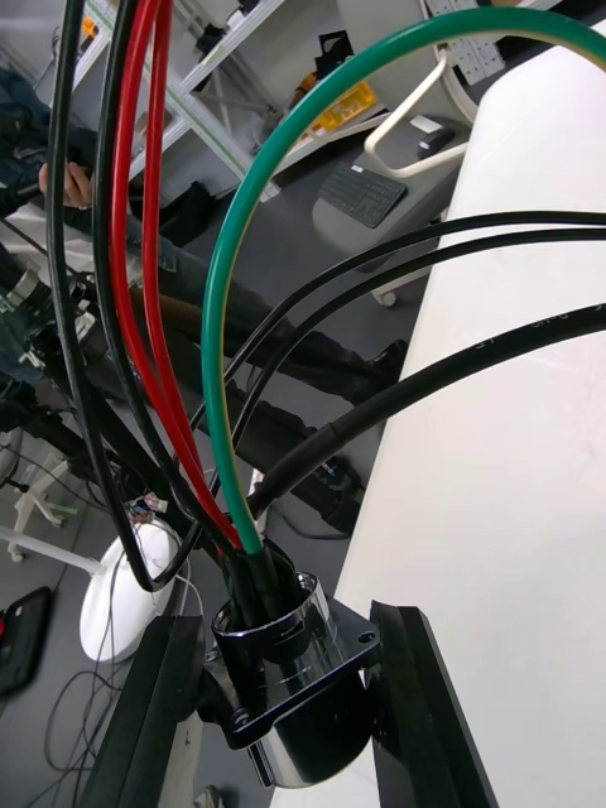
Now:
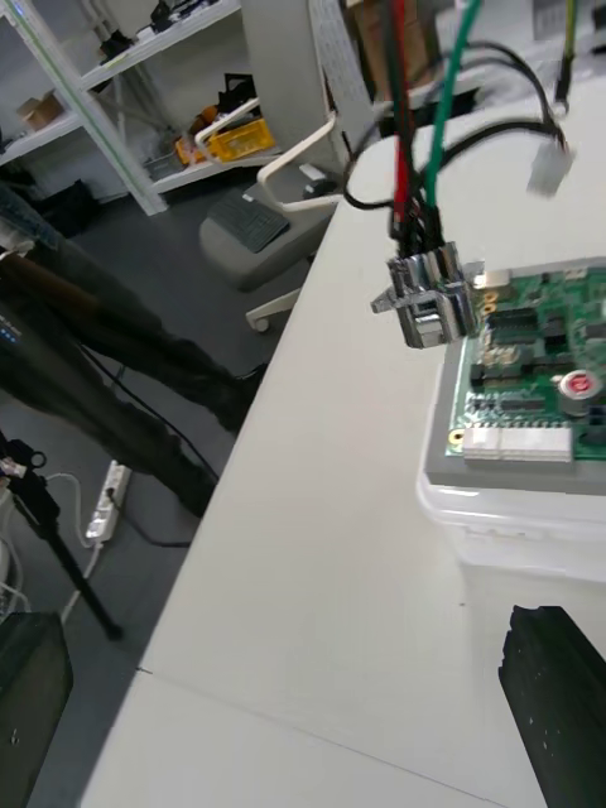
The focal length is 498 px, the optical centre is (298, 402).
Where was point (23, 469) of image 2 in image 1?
[165, 503]
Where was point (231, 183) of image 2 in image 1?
[339, 154]
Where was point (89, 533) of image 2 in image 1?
hidden
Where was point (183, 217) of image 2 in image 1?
[295, 199]
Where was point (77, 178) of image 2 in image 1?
[193, 180]
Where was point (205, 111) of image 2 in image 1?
[303, 82]
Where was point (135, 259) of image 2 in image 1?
[255, 249]
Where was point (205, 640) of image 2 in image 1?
hidden
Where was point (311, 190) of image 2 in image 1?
[426, 146]
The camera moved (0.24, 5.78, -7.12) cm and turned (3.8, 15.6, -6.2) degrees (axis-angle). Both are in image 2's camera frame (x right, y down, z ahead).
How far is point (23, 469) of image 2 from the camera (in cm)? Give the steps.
Match in image 1: (165, 503)
Lens distortion: small
Corrected for the turn = (165, 503) rotated by (-3.8, -15.6, 6.2) degrees = (-14, 528)
Shift in y = 528 − 469 = 59 px
Pixels from centre = 528 − 402 = 126 px
Depth = (focal length × move down − pixels from centre × move ahead) / shift = (498 × 5.78 − 126 × (-7.12)) / 59 = (2878.44 − (-897.12)) / 59 = 3775.56 / 59 = 64.0 cm
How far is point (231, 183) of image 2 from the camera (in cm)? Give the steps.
Match in image 1: (339, 154)
Lens distortion: small
Corrected for the turn = (339, 154) rotated by (-3.8, -15.6, 6.2) degrees = (228, 191)
Shift in y = 191 − 183 = 8 px, too small to triangulate
Estimated depth ≈ 298.8 cm
